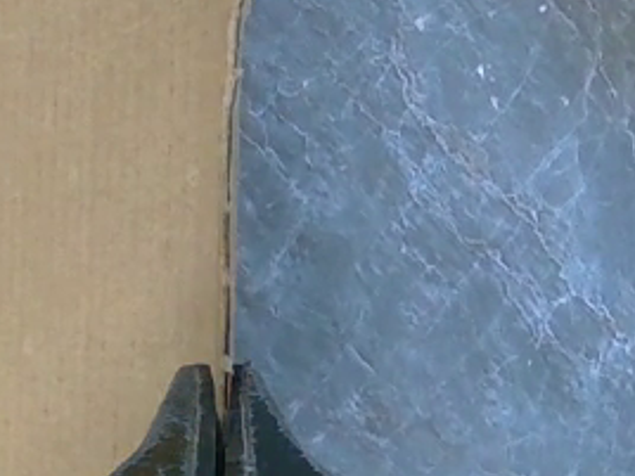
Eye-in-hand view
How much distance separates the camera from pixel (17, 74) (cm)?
Estimated at 20.4cm.
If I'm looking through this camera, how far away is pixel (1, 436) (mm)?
Estimated at 198mm.
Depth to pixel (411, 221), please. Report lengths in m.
I'd estimate 0.281m.
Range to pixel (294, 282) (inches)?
Looks like 10.3in.
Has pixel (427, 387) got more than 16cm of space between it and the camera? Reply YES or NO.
YES
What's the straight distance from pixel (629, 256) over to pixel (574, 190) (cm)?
~3.2cm
